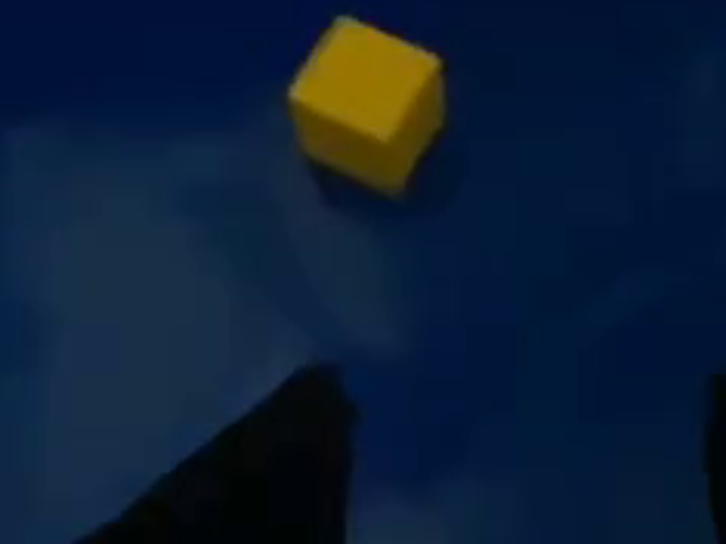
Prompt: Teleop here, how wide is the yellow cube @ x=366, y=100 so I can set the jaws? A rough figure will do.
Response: My estimate is 4 cm.

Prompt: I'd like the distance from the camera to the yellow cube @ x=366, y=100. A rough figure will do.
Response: Its depth is about 26 cm.

